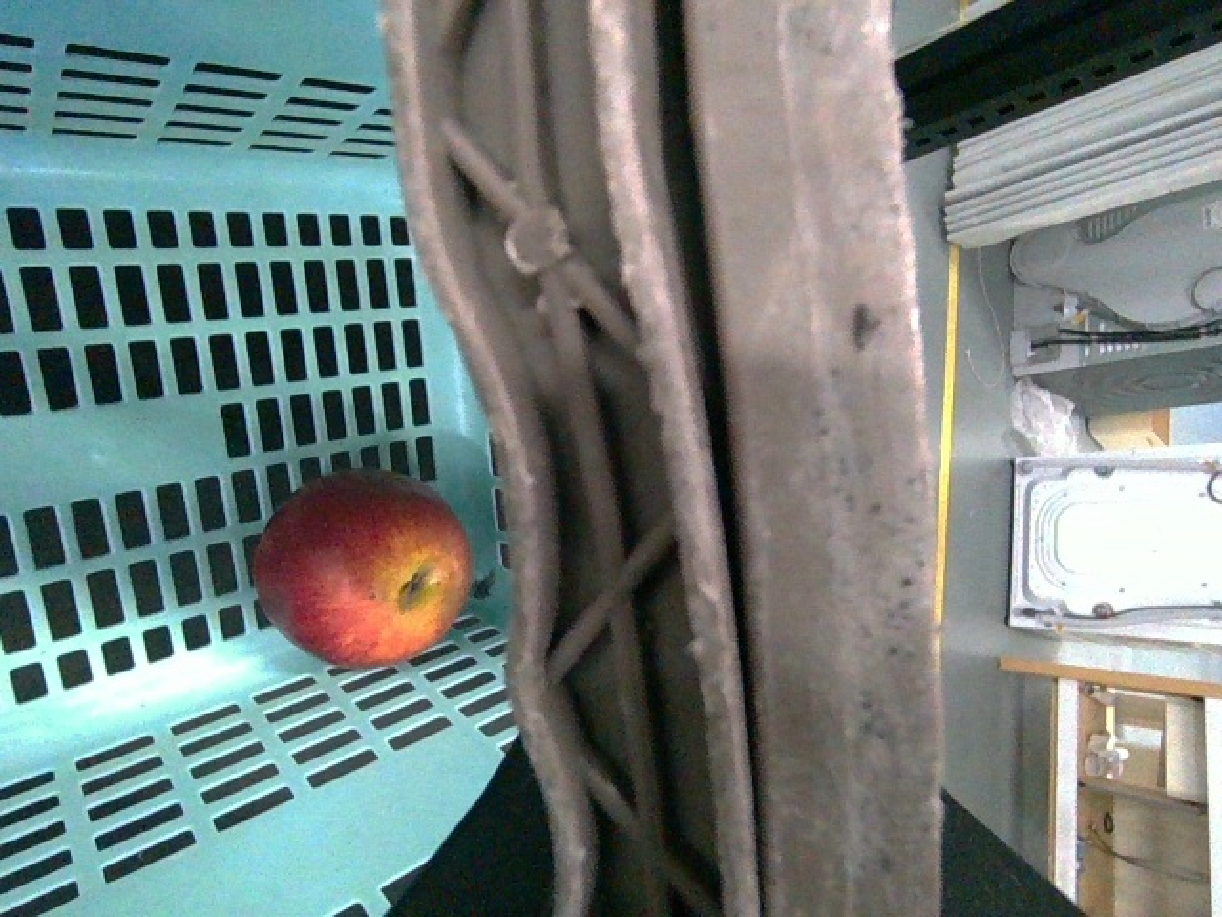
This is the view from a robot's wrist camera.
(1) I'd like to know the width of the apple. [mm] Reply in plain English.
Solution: That'd be about 72 mm.
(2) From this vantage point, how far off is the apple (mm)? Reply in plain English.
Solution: It's 249 mm away.
